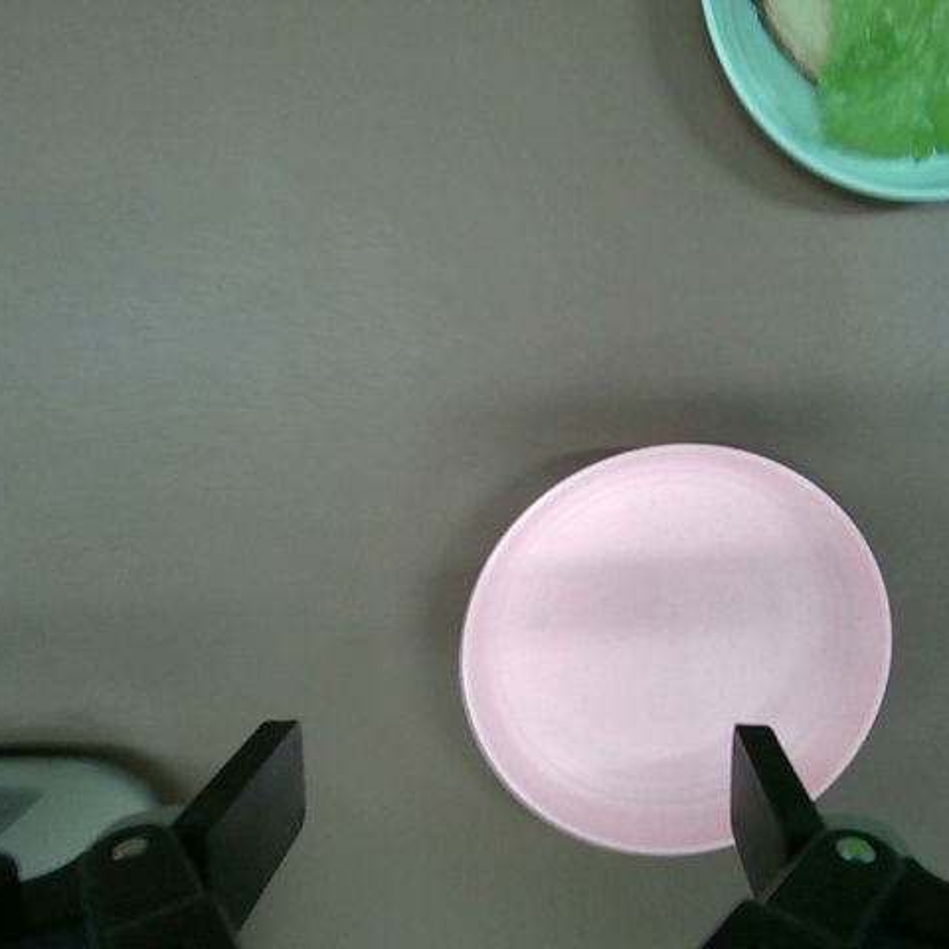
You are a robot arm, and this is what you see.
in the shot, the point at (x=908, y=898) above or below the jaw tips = below
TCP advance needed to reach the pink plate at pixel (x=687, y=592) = 0.208 metres
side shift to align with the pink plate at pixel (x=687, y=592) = 0.070 metres to the right
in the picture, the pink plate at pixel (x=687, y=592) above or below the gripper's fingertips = above
